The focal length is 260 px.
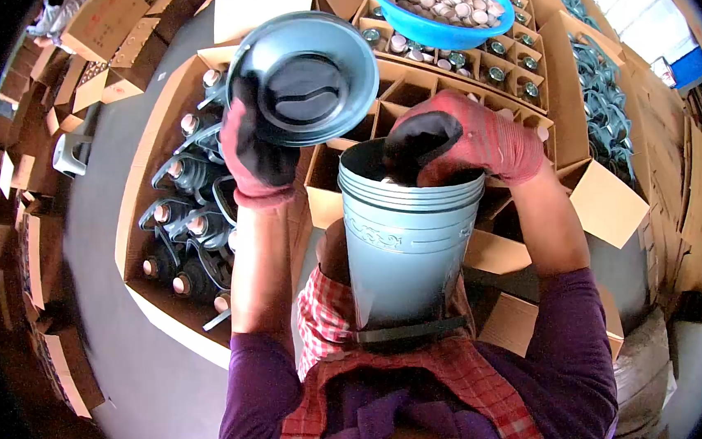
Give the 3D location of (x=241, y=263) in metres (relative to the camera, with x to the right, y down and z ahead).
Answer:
(-0.123, 0.049, 0.264)

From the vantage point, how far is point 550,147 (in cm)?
49.9

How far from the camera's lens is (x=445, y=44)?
52.8 cm

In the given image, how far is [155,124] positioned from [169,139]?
83 mm

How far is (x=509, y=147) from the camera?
17.4 cm

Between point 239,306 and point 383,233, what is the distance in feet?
0.635

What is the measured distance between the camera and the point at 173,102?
521 millimetres

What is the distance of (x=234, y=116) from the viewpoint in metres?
0.185

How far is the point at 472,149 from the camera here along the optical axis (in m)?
0.173

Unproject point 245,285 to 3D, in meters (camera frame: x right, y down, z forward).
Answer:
(-0.119, 0.073, 0.262)

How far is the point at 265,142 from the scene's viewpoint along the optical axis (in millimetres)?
214

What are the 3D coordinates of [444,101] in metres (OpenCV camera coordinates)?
(0.075, -0.097, 0.182)

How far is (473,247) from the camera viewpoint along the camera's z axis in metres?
0.547

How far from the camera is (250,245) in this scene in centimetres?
25.4

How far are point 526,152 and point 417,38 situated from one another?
0.544 metres
